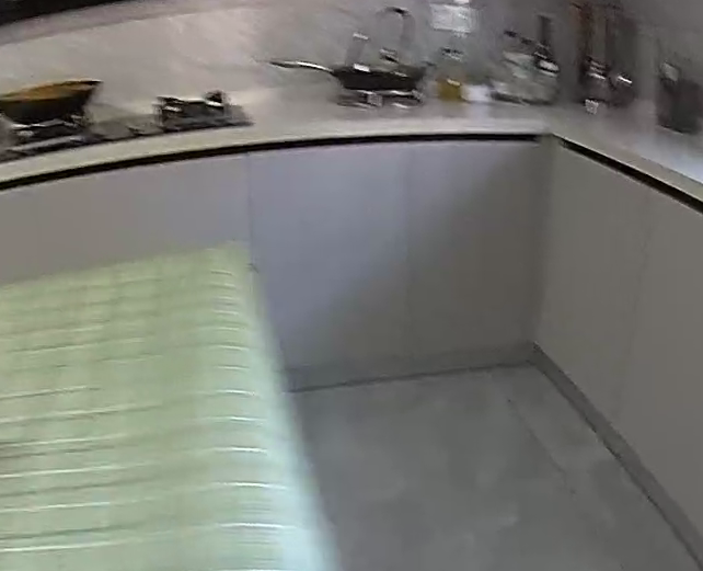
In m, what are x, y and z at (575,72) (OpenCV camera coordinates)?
(0.805, -0.788, 2.258)

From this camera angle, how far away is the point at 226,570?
0.286 metres

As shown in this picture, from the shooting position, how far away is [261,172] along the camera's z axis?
1.685 m

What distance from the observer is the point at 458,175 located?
1.810 meters

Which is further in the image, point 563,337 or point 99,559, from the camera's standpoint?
point 563,337

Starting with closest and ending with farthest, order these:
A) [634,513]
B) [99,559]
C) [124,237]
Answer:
[99,559]
[634,513]
[124,237]

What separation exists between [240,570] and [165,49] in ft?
6.563

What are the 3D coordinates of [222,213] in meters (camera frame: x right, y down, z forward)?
(-0.323, -0.190, 1.701)

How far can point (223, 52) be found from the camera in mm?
2044

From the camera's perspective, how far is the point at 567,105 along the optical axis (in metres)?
2.181

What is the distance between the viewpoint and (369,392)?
199.2 centimetres

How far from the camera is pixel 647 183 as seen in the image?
1455mm

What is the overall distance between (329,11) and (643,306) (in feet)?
4.297

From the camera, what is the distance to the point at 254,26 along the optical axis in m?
2.035

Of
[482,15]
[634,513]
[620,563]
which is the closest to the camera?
[620,563]

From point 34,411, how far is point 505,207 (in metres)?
1.628

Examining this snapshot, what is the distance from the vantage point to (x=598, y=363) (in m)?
1.727

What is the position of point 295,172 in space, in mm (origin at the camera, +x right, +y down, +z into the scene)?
(-138, -290, 1707)

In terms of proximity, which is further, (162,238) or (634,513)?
(162,238)

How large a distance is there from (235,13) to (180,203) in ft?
2.471

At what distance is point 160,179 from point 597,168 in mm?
1088

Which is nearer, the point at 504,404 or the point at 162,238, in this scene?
the point at 162,238

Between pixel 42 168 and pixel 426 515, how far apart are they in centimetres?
126.9
